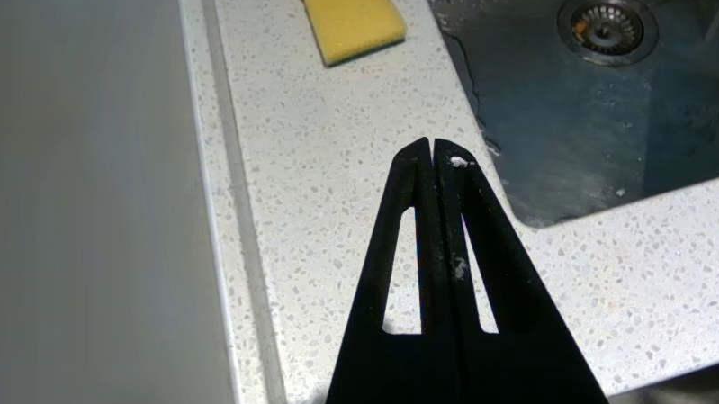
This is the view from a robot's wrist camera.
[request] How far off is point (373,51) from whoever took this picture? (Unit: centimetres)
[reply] Roughly 41.2 centimetres from the viewpoint.
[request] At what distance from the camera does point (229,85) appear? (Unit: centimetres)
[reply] Estimated at 41.3 centimetres.
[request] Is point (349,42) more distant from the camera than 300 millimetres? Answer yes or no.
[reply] Yes.
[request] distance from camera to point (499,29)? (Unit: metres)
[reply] About 0.688 metres from the camera.
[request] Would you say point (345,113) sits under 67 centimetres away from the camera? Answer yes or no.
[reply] Yes.
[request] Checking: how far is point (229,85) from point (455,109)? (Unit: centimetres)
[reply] Approximately 15.9 centimetres.
